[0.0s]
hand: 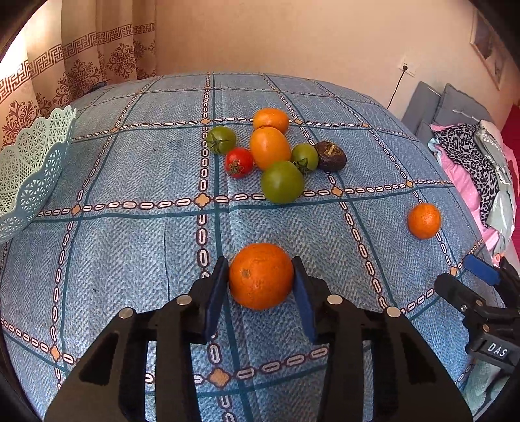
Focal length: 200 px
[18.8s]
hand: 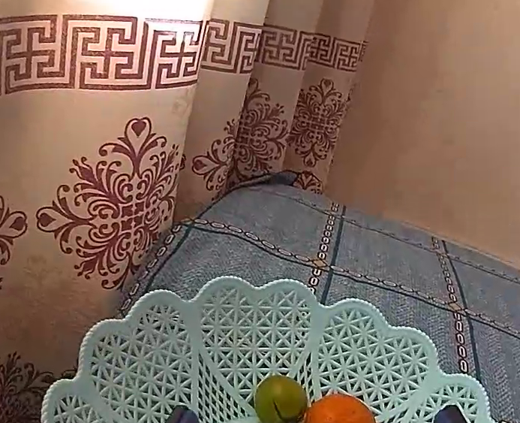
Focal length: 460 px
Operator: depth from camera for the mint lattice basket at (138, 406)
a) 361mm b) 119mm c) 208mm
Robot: c
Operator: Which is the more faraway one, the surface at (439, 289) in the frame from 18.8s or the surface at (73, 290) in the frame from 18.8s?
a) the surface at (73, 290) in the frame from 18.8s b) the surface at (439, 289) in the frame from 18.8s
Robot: b
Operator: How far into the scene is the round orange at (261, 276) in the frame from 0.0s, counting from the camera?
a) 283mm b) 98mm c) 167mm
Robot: b
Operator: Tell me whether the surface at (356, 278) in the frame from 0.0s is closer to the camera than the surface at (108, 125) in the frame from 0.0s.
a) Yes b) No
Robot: a
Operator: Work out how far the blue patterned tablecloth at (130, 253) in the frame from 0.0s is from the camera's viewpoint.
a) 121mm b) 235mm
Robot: a
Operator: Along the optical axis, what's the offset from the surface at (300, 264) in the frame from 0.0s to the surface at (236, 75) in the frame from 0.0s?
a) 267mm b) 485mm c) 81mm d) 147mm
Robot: a
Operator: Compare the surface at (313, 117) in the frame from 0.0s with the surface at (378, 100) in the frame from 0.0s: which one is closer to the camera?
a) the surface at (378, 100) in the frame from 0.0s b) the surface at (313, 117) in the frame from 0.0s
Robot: b
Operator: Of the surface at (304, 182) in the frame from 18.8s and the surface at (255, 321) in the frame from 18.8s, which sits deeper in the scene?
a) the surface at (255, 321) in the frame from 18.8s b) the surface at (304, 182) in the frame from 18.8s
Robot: b
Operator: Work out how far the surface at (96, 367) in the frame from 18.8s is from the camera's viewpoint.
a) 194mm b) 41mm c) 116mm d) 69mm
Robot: a
